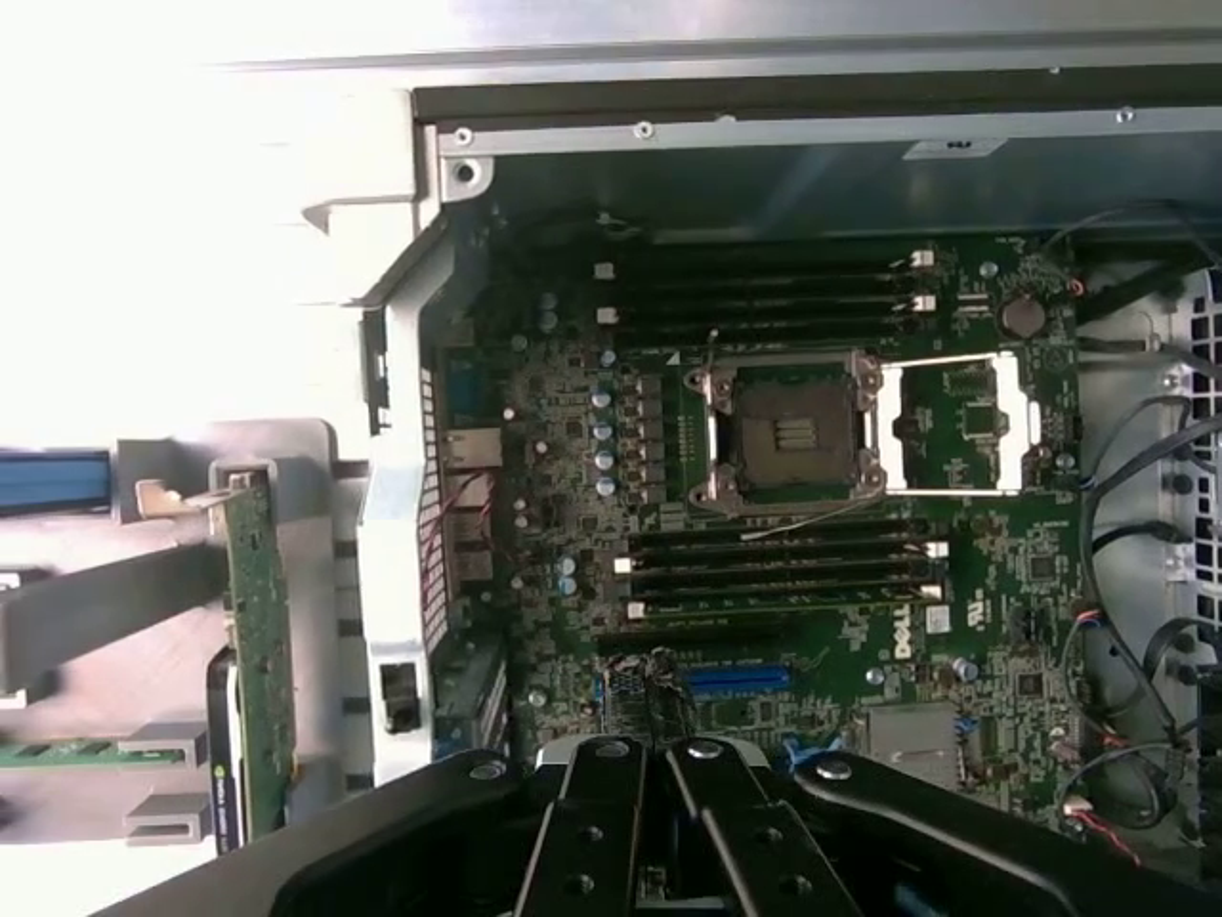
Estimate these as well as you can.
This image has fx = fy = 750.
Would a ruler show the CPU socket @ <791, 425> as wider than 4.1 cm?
Yes.

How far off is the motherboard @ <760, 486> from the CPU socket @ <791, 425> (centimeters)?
Close to 3.3 cm.

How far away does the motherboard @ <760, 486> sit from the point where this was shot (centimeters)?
Depth: 35.9 cm.

